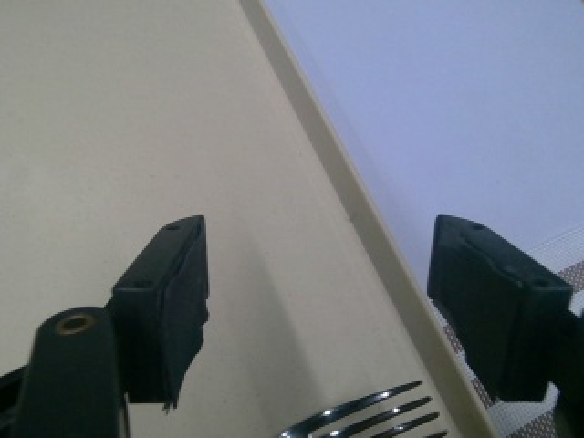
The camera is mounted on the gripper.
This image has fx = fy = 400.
**Question:** What depth does the camera see the spot at pixel (x=305, y=327) at?
**Answer:** 15.7 centimeters

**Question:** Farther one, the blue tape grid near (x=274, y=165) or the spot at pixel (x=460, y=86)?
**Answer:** not in view

**Question:** Between the fork near (x=349, y=406) and the spot at pixel (x=444, y=331), how far is it?
**Answer:** 4.9 centimeters

